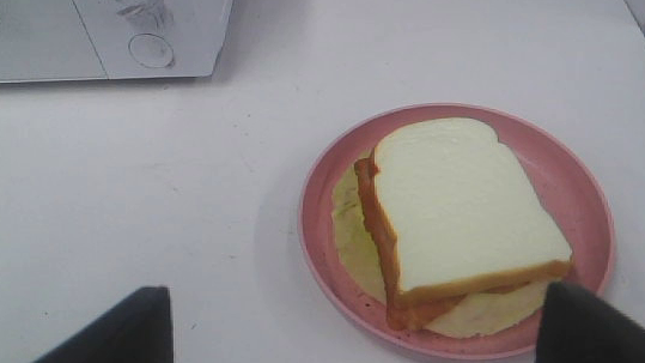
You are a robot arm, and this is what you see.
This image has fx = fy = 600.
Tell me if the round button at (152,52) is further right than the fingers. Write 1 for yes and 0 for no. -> 0
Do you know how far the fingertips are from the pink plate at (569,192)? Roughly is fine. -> 14 inches
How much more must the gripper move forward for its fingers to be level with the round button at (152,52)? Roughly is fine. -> 16 inches
